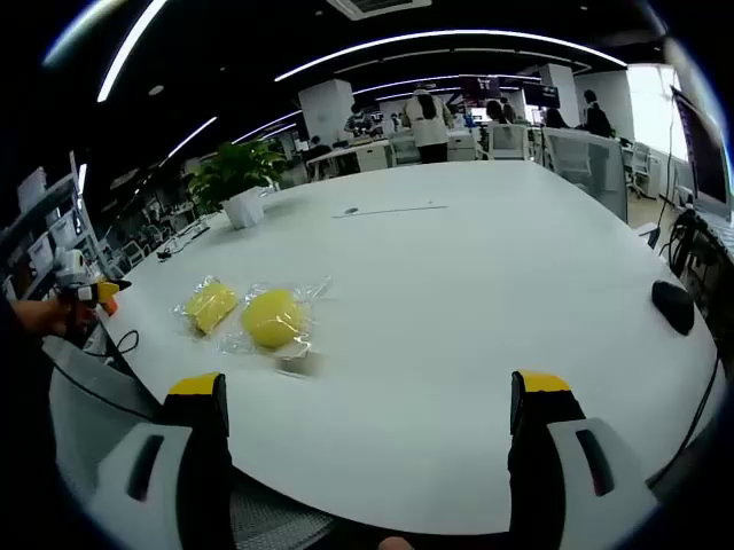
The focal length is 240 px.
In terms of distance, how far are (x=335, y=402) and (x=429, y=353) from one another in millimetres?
101

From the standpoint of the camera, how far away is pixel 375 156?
300.7 centimetres

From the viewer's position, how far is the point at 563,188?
52.5cm

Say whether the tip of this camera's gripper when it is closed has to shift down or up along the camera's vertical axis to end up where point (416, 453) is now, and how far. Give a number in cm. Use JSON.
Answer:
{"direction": "down", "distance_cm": 8.1}

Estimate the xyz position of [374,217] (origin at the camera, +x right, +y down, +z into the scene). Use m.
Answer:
(0.014, -0.130, 0.566)

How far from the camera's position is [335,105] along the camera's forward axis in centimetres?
434.7

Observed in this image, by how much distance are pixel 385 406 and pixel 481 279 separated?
203mm

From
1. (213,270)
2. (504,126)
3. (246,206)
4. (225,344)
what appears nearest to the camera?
(225,344)

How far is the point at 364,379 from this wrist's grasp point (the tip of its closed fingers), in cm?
9.8

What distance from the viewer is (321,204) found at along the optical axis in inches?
30.94

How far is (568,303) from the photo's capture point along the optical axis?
0.213m

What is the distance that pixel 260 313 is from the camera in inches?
10.59

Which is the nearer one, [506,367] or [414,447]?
[414,447]

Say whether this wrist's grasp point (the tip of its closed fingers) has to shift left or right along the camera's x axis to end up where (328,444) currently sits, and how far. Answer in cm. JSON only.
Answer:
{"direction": "left", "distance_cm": 4.4}

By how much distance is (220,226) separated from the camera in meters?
1.005

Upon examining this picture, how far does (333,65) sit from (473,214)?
524.0cm

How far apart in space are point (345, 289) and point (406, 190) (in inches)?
19.04

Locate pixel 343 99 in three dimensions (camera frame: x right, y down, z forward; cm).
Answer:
(-55.3, -383.0, 434.7)

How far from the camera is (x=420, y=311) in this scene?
0.274m

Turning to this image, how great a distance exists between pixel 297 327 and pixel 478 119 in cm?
344.9

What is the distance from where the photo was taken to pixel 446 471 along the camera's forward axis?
0.122 metres

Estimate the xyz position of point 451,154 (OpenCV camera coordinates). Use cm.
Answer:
(102.5, -145.8, 261.9)

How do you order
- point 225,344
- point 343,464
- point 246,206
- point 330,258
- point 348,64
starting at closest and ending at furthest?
point 343,464
point 225,344
point 330,258
point 246,206
point 348,64

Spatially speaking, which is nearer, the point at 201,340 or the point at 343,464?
the point at 343,464

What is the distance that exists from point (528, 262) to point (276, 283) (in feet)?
1.334

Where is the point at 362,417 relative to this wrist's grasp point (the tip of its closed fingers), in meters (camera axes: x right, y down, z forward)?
(-0.016, 0.069, 0.051)
